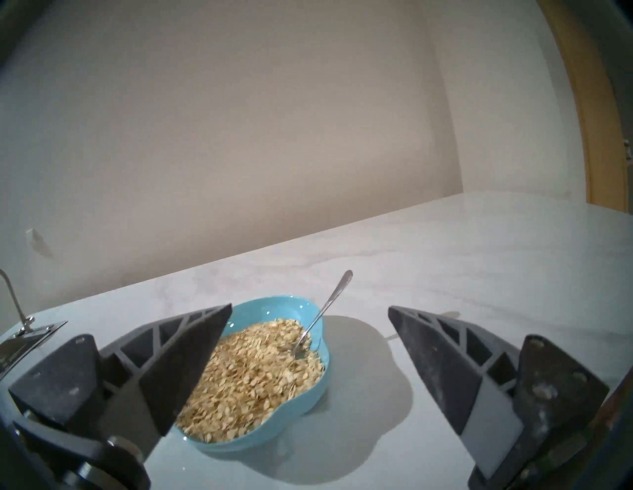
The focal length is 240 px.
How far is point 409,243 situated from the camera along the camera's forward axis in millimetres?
566

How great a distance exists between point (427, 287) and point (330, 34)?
3.367 feet

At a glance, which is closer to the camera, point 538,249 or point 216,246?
point 538,249

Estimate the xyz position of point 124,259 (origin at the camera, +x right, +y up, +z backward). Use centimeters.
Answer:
(-88.2, -8.1, -103.0)

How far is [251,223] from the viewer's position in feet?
3.38

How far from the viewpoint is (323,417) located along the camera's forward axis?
0.20 meters

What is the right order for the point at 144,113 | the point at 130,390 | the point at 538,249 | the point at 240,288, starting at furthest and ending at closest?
the point at 144,113, the point at 240,288, the point at 538,249, the point at 130,390

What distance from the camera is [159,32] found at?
78.2cm

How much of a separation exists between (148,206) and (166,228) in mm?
121

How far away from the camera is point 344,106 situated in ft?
3.05

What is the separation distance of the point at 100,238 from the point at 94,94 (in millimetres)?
659

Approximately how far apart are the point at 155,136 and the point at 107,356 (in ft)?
3.74

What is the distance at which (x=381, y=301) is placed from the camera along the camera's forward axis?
0.37 metres

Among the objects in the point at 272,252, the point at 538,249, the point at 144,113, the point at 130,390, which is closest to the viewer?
the point at 130,390

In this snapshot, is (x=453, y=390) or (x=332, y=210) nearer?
(x=453, y=390)

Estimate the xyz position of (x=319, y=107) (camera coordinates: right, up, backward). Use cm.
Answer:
(2.8, 53.9, -92.7)

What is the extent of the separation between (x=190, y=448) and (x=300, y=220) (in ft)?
2.96

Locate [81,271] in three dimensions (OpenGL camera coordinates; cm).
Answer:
(-116.8, -14.8, -102.7)

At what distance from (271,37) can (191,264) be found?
39.77 inches

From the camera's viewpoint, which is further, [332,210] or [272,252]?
[332,210]

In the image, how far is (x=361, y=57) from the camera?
88.2cm

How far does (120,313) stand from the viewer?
62.3 cm

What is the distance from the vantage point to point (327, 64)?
34.78 inches
